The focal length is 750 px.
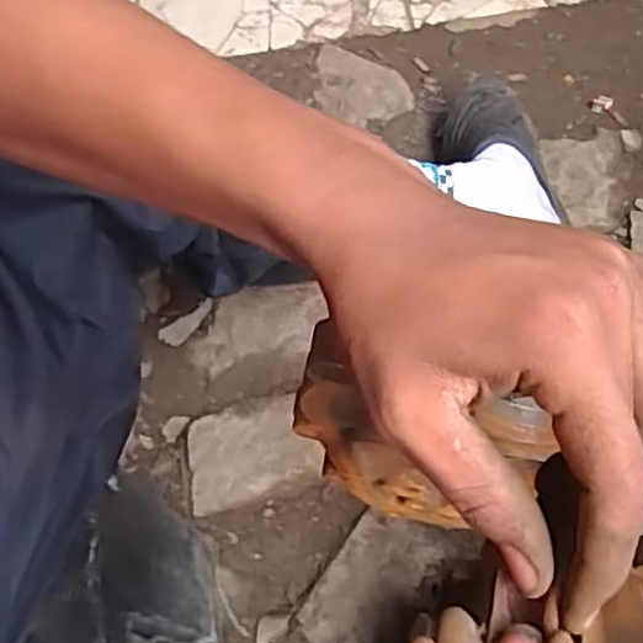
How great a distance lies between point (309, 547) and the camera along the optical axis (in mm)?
718

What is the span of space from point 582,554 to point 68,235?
1.364 feet

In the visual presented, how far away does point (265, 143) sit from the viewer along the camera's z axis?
0.794 feet

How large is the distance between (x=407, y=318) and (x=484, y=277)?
0.081 ft

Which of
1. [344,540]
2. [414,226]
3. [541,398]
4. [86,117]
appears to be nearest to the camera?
[541,398]

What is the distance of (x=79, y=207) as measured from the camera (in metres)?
0.525

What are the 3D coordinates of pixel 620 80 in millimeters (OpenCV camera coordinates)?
(392, -316, 907)

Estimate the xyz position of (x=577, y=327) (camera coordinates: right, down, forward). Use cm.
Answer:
(6.8, 0.1, 19.2)

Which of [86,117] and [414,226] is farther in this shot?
[86,117]

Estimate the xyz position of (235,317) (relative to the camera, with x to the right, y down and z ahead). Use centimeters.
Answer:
(-8.5, -0.9, 84.1)

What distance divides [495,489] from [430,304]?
0.055 m

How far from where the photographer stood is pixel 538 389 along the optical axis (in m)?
0.198

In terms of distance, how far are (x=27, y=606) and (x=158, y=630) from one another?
107 millimetres

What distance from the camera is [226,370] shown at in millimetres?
814

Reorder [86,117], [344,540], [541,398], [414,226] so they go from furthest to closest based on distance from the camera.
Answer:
1. [344,540]
2. [86,117]
3. [414,226]
4. [541,398]

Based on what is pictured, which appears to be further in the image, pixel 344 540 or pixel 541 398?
pixel 344 540

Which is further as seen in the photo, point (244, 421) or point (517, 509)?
point (244, 421)

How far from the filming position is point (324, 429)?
0.355 meters

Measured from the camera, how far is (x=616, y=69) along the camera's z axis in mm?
916

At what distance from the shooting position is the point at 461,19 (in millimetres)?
1038

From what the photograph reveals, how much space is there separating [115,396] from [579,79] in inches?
27.56

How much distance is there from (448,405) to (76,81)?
0.532 feet

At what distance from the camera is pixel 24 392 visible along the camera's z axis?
0.481 metres
